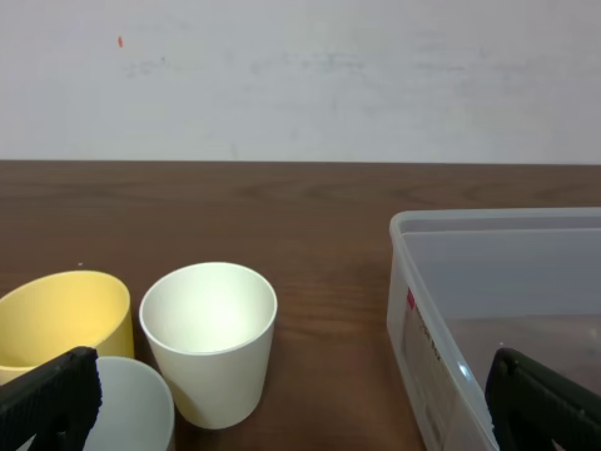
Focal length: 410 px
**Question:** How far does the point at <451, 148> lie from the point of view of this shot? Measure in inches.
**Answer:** 23.9 inches

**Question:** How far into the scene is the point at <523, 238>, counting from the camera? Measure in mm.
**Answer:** 310 millimetres

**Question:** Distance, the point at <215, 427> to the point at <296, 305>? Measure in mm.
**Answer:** 126 millimetres

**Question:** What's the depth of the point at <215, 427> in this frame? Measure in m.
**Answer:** 0.250 metres

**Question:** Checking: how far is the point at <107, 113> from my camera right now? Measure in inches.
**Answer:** 22.1 inches

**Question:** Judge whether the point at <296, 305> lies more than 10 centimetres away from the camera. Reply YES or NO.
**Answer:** YES

